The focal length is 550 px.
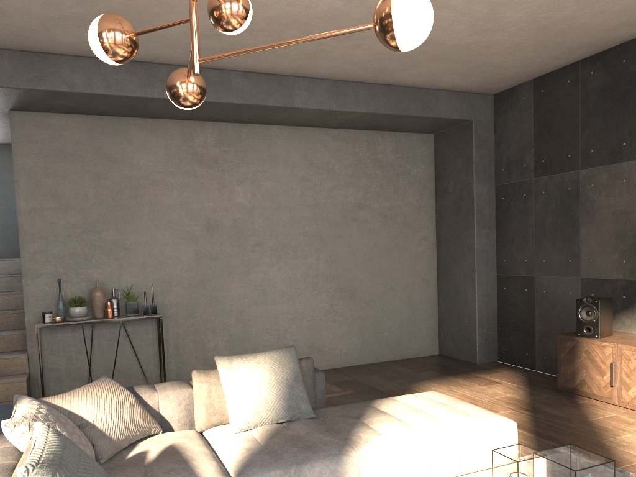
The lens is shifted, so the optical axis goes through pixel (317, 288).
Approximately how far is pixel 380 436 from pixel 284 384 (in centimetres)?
66

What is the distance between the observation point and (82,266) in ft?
17.3

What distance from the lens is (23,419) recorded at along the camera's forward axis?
7.64 ft

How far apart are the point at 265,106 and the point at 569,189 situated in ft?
9.96

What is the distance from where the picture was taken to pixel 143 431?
9.86ft

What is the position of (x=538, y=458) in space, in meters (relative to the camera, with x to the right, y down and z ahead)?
(0.84, 0.65, 2.09)

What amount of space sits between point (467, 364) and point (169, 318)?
11.1 ft

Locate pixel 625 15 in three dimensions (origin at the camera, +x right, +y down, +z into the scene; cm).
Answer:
(232, -206, 413)

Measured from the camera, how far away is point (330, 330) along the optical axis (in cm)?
635

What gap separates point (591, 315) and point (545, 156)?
1.82 metres

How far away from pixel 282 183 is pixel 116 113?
1.81 meters

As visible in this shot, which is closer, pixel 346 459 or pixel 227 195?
pixel 346 459

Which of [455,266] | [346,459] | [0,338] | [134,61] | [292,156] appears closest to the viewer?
[346,459]

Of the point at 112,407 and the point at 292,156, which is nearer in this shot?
the point at 112,407

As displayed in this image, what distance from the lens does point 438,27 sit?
13.9 feet

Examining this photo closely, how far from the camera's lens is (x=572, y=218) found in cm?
530

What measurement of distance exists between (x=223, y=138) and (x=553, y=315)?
3867mm

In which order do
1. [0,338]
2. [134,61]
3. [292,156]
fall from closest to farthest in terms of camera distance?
[134,61]
[0,338]
[292,156]

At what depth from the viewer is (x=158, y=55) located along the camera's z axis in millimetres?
4580

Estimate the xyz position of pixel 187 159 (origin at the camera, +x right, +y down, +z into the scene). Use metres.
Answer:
(-1.34, -1.33, 5.62)

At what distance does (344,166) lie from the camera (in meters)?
6.32

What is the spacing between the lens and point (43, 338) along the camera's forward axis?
5177 millimetres

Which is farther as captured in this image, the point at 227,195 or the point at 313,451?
the point at 227,195
